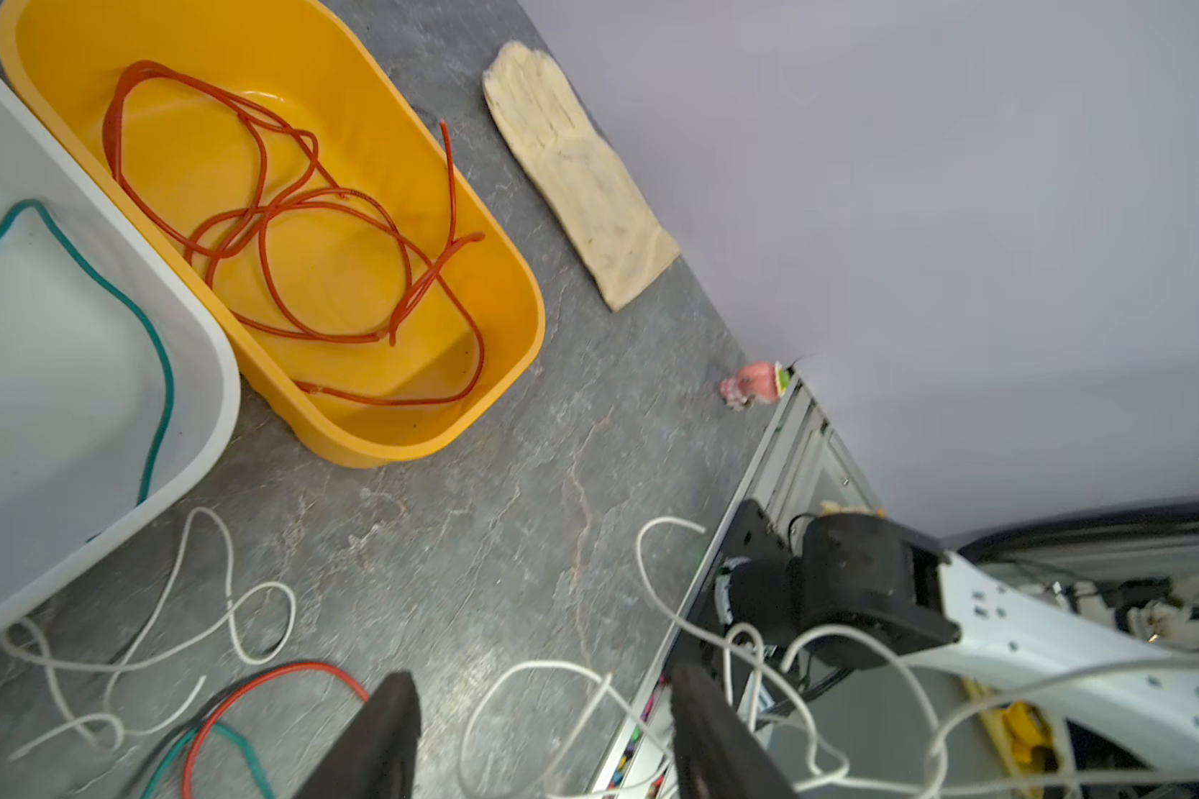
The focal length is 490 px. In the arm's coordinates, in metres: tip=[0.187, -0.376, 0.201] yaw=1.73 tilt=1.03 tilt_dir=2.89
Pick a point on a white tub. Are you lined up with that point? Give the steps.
White tub: pixel (24, 462)
Going straight down, the gripper lands at: (319, 684)
Offset right in the picture ≈ -0.128 m
Offset up in the picture ≈ 0.078 m
Picture right, in the arm's axes = (cos(yaw), sin(yaw)) = (cos(1.73), sin(1.73)) = (-0.159, 0.987)
Picture up, in the arm's axes = (-sin(yaw), cos(yaw)) = (-0.987, -0.159)
Move = offset right * picture right + offset up * picture up = -0.128 * (-0.159, 0.987) + 0.078 * (-0.987, -0.159) = (-0.057, -0.139) m
New position = tip + move = (0.187, -0.376) + (-0.057, -0.139) = (0.130, -0.515) m
Distance to move = sqrt((-0.057)^2 + (-0.139)^2) = 0.150 m
Lined up (within 0.02 m)? 0.150 >= 0.02, so no
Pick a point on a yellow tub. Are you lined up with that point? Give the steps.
Yellow tub: pixel (195, 52)
Going straight down, the gripper lands at: (319, 684)
Offset right in the picture ≈ -0.122 m
Offset up in the picture ≈ 0.287 m
Picture right, in the arm's axes = (cos(yaw), sin(yaw)) = (cos(1.73), sin(1.73)) = (-0.159, 0.987)
Picture up, in the arm's axes = (-sin(yaw), cos(yaw)) = (-0.987, -0.159)
Move = offset right * picture right + offset up * picture up = -0.122 * (-0.159, 0.987) + 0.287 * (-0.987, -0.159) = (-0.264, -0.166) m
New position = tip + move = (0.187, -0.376) + (-0.264, -0.166) = (-0.077, -0.542) m
Distance to move = sqrt((-0.264)^2 + (-0.166)^2) = 0.312 m
Lined up (within 0.02 m)? 0.312 >= 0.02, so no
